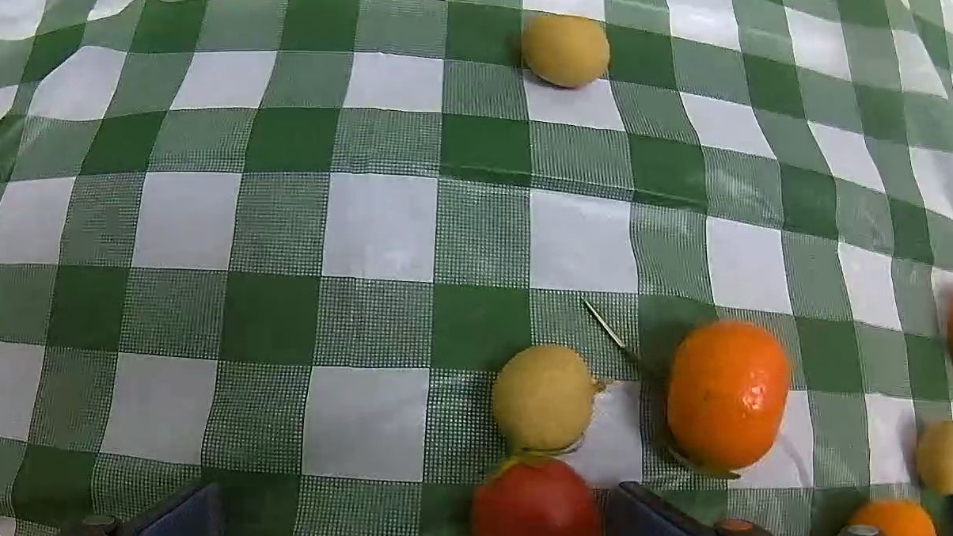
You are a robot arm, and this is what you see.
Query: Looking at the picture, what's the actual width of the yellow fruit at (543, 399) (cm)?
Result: 2.6 cm
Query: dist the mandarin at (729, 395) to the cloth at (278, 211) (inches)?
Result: 5.2 in
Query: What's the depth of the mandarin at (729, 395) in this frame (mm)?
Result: 125 mm
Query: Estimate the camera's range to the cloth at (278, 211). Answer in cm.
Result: 16.5 cm
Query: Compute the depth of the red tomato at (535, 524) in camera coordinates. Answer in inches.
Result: 4.9 in
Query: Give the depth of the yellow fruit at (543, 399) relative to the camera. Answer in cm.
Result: 13.2 cm
